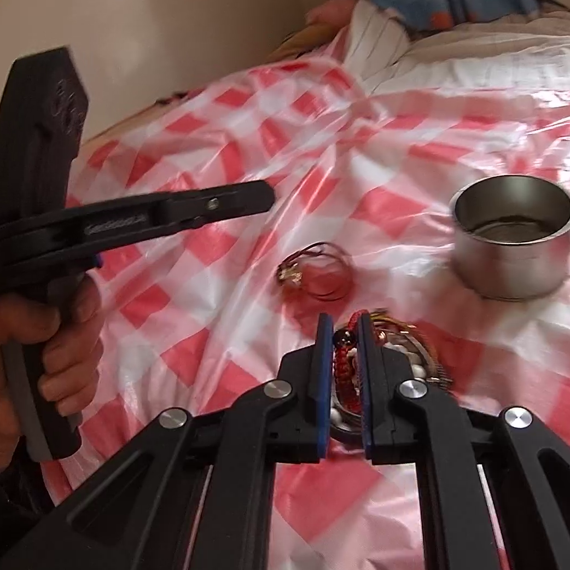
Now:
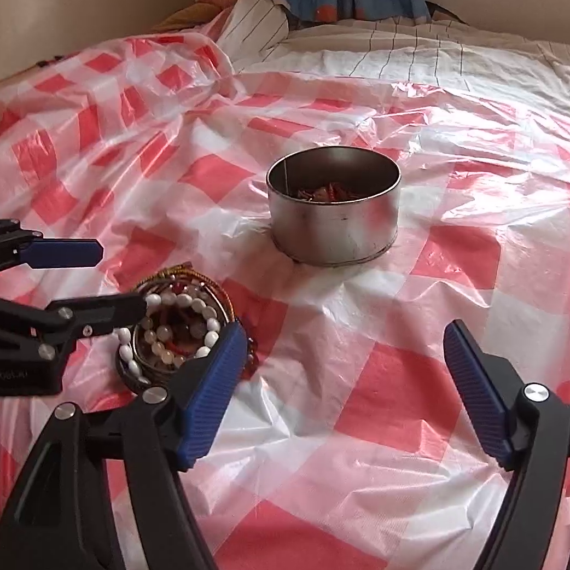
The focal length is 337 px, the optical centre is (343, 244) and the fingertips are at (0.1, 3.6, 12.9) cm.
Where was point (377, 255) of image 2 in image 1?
[557, 286]
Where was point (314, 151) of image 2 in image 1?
[488, 182]
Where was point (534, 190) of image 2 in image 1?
out of view
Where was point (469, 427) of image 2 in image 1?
out of view
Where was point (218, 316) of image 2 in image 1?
[421, 362]
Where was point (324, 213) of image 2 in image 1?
[515, 252]
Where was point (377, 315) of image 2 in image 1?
[565, 352]
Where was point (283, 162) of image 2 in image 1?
[461, 196]
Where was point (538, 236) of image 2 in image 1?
out of view
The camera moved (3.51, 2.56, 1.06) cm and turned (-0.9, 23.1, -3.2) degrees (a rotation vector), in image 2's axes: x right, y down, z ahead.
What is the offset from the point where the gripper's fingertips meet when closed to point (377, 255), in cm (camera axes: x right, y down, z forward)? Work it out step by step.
Same point in image 1: (557, 286)
Lens distortion: too large to triangulate
Depth ≈ 23.5 cm
Right of the camera = (x - centre x) × depth / focal length = (377 - 343) × 23.5 / 337 = 2.4 cm
Down from the camera = (y - centre y) × depth / focal length = (255 - 244) × 23.5 / 337 = 0.8 cm
From the fingertips = (right, down, depth) - fingertips = (2.4, 0.8, 23.5) - (0.1, 3.6, 12.9) = (2.3, -2.8, 10.6) cm
Is that point where the fingertips would close? no
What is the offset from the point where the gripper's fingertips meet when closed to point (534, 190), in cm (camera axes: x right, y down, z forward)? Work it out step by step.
Same point in image 1: out of view, so can't triangulate
Depth ≈ 26.0 cm
Right of the camera ≈ 16.8 cm
Down from the camera ≈ -4.8 cm
From the fingertips = (right, down, depth) - fingertips = (16.8, -4.8, 26.0) - (0.1, 3.6, 12.9) = (16.7, -8.4, 13.1) cm
Is that point where the fingertips would close? no
